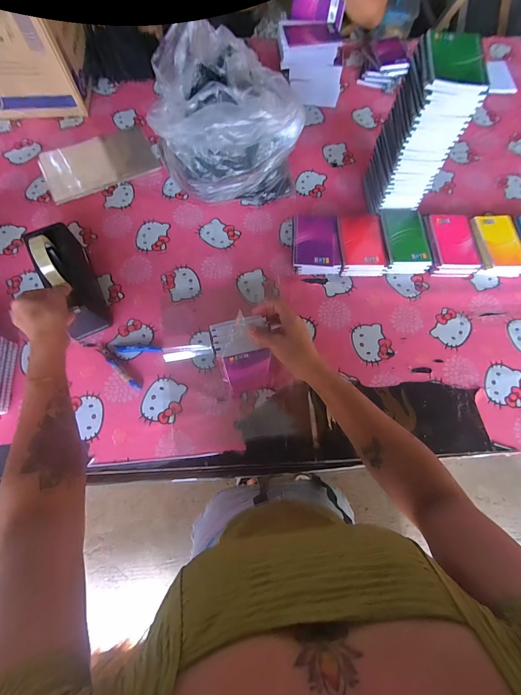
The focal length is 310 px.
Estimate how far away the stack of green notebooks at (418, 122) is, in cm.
60.1
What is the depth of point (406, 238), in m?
0.647
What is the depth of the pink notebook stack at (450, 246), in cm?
67.0
